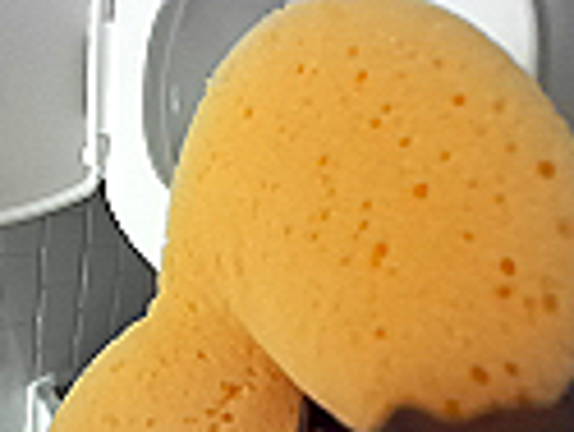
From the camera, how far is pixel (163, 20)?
42.6 centimetres

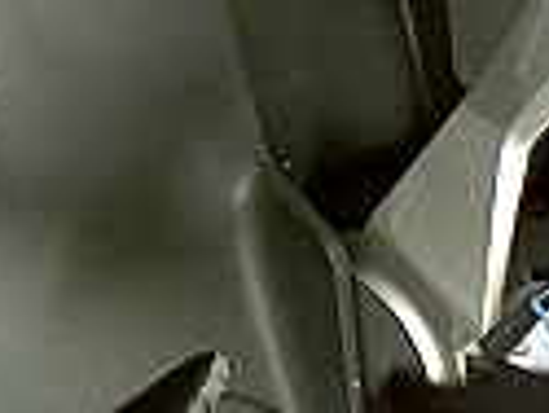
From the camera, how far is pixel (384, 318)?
21.0 centimetres

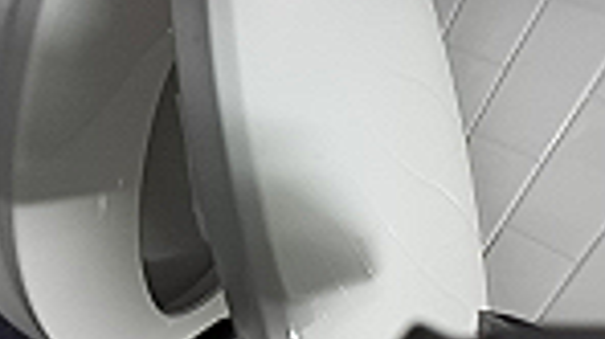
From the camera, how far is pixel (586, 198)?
41.2 centimetres

